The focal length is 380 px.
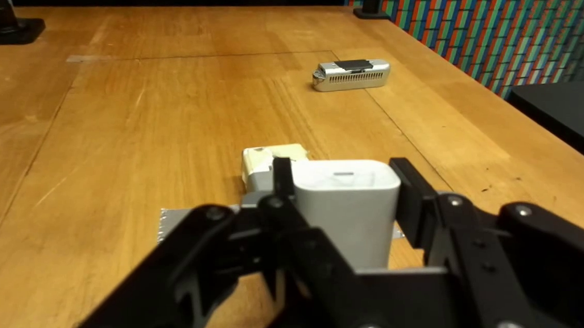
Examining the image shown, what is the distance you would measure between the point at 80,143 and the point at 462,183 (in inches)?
12.05

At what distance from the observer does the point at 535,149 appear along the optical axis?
34.3 cm

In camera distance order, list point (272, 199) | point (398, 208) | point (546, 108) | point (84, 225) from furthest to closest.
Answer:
point (546, 108)
point (84, 225)
point (398, 208)
point (272, 199)

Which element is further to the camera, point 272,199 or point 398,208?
point 398,208

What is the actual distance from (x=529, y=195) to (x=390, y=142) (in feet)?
0.367

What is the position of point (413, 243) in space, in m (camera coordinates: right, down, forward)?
(0.045, 0.029, 0.142)

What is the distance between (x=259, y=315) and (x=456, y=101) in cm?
32.4

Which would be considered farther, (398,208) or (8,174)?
(8,174)

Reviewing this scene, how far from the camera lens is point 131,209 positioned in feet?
0.818

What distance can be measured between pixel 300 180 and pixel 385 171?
0.037 meters

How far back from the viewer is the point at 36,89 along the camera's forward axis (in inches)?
14.69

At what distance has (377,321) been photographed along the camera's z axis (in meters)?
0.070

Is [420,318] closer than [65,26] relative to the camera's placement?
Yes

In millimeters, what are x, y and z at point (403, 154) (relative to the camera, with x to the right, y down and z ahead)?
(94, -8, 324)

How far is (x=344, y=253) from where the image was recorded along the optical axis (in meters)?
0.160

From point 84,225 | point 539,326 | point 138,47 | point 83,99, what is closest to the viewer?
point 539,326

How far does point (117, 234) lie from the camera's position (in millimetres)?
231

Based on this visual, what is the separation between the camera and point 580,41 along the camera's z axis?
1.074m

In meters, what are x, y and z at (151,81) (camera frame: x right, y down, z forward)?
(-0.152, -0.089, 0.405)

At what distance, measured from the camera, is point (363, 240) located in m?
0.158

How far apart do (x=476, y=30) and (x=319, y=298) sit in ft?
3.504

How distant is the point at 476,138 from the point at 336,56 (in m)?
0.217

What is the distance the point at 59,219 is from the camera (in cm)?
23.7
